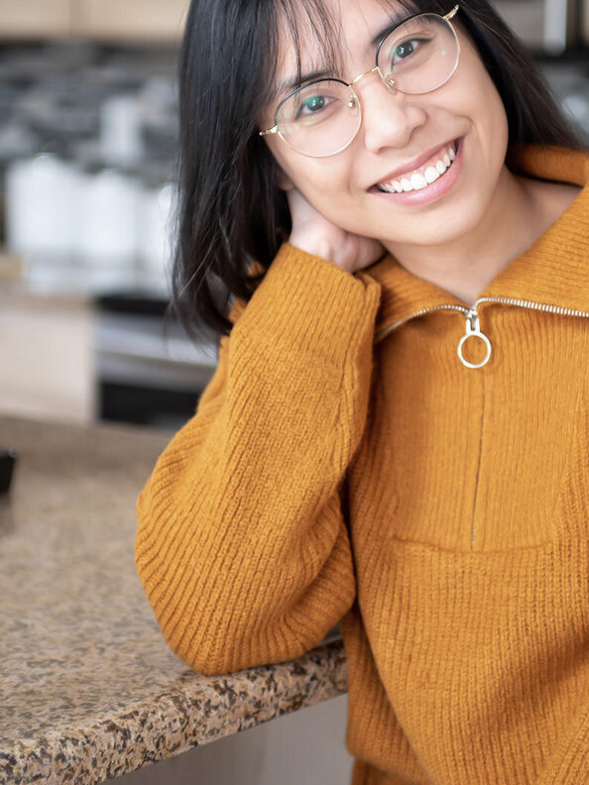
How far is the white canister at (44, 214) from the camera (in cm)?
376.2
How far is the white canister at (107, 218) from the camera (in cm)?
365.0
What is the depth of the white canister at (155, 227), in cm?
362.5
